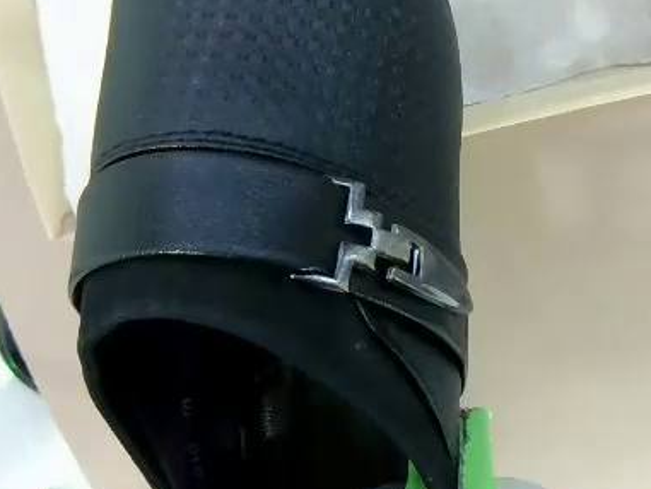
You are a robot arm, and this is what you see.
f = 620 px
distance from camera to the buckle? Don't guess: give 'None' if it isn't shown. roughly 11.1 cm
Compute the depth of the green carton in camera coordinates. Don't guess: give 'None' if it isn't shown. None
